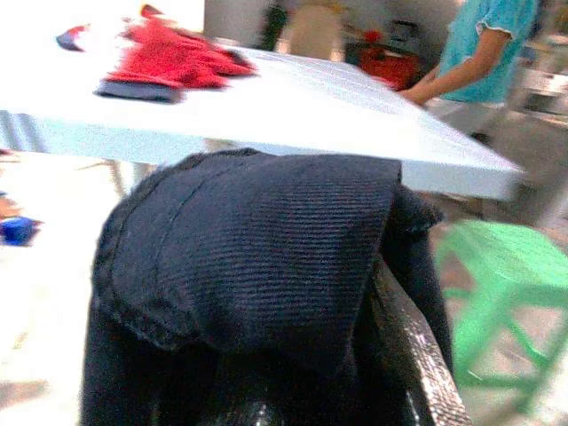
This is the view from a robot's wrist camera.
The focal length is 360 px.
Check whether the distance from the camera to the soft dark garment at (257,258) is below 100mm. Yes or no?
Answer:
Yes.
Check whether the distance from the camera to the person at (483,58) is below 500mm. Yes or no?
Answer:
No.
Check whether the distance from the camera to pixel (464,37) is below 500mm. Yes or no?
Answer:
No.
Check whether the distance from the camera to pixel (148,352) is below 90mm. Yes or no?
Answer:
Yes.
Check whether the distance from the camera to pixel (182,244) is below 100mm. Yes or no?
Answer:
Yes.
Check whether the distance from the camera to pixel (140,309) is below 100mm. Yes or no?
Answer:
Yes.
